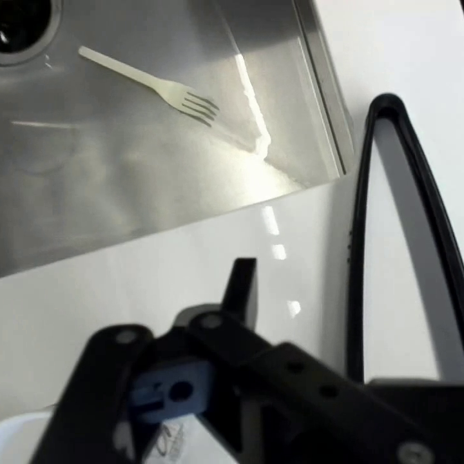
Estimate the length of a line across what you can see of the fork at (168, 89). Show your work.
Actual size ≈ 13.1 cm
Opposite edges: (104, 54), (215, 116)
Size in the image = √((215 - 104)² + (116 - 54)²) = 127 px
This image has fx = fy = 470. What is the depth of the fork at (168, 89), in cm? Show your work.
Depth = focal length × actual size / size in the image = 470 × 13.1 / 127 = 48.5 cm
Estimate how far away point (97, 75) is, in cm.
48.3
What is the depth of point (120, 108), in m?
0.48
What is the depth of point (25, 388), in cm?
30.2
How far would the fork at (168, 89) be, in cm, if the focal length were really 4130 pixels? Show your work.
Depth = focal length × actual size / size in the image = 4130 × 13.1 / 127 = 426.0 cm
